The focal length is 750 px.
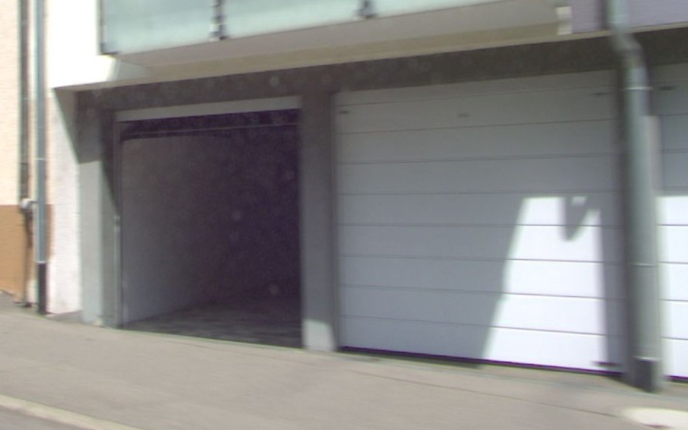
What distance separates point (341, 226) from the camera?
6832mm

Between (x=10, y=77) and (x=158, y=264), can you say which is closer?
(x=10, y=77)

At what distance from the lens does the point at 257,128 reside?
7276mm

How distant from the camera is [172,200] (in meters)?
9.00

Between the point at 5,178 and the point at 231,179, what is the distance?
3560 mm

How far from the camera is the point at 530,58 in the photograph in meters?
6.00

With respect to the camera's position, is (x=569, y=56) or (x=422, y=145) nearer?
(x=569, y=56)

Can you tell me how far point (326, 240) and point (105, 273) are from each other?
2.50 metres

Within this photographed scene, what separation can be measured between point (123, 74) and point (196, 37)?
4.70ft

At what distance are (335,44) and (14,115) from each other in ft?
12.2

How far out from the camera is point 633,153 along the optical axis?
582 centimetres

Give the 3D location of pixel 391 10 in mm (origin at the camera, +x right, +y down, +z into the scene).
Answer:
(318, -1366, 5217)

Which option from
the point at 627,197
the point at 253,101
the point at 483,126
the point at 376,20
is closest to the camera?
the point at 376,20

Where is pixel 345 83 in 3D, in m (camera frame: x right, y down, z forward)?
(0.00, -1.10, 6.52)

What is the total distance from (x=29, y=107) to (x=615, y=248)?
5542 mm

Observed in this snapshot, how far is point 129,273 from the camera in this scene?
819 cm

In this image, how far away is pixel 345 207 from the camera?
6886mm

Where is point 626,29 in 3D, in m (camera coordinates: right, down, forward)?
(1.88, -1.22, 5.37)

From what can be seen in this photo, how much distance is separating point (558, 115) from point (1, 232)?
5.57 metres

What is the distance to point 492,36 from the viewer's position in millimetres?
5845

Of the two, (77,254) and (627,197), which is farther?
(77,254)

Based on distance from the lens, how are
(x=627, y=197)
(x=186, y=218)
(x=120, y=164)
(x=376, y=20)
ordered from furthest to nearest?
(x=186, y=218), (x=120, y=164), (x=627, y=197), (x=376, y=20)

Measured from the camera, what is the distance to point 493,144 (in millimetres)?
6434
